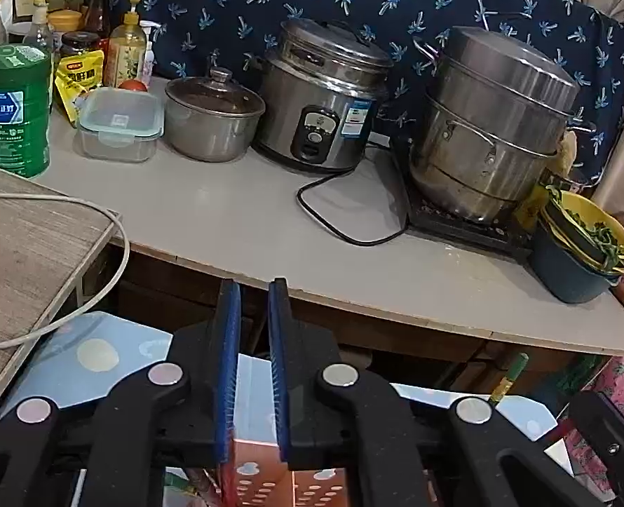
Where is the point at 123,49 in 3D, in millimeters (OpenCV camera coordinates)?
(-388, -418, 762)

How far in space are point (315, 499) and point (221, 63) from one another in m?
0.988

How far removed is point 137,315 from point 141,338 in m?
0.325

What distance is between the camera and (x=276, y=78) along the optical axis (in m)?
0.744

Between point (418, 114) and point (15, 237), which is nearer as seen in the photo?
point (15, 237)

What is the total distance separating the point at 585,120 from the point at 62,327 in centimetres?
118.7

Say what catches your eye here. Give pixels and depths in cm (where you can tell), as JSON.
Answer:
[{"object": "grey counter", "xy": [253, 228], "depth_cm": 64.6}, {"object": "small pan", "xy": [211, 115], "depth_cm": 69.6}, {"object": "red chopstick", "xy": [226, 483]}, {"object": "steamer pot", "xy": [492, 123], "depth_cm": 65.9}, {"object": "rice cooker", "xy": [315, 102], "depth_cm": 73.2}]

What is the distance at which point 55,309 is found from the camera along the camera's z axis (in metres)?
0.385

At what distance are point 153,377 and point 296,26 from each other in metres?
0.767

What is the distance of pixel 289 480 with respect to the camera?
0.282 m

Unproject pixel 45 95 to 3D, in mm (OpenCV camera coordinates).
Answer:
(-385, -218, 507)

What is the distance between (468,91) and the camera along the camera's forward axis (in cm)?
66.2

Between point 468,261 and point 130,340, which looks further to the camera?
point 468,261

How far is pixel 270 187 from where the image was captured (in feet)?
2.462

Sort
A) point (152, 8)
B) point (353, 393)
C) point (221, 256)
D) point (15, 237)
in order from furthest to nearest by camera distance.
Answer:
1. point (152, 8)
2. point (221, 256)
3. point (15, 237)
4. point (353, 393)

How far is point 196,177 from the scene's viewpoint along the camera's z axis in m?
0.707

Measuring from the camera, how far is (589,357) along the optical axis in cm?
85.8

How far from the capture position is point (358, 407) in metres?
0.074
